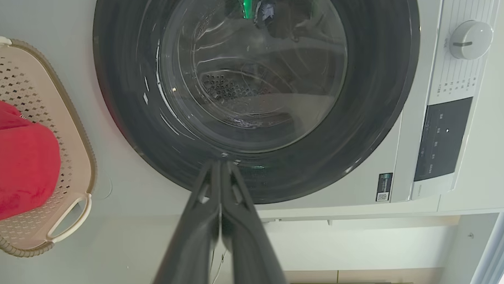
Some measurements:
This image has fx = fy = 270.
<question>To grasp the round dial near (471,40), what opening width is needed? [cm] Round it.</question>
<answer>About 6 cm across.</answer>
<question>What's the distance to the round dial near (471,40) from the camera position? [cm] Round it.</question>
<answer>Around 40 cm.</answer>
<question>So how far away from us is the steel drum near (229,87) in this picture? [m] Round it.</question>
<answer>Its depth is about 0.48 m.</answer>
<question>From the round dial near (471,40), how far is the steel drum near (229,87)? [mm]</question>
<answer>About 384 mm apart.</answer>
